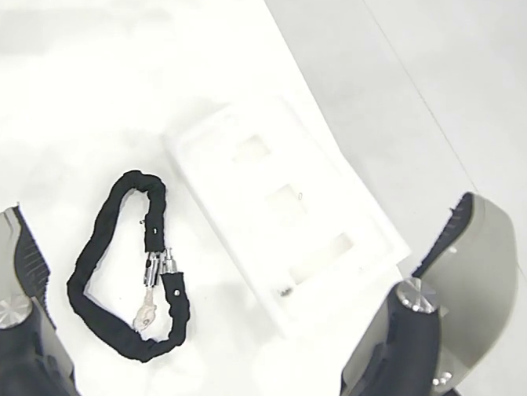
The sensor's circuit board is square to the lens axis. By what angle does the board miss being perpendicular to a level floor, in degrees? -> 74
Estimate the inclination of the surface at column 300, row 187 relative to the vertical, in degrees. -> 87
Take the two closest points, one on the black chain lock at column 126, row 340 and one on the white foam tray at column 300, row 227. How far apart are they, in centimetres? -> 2.9
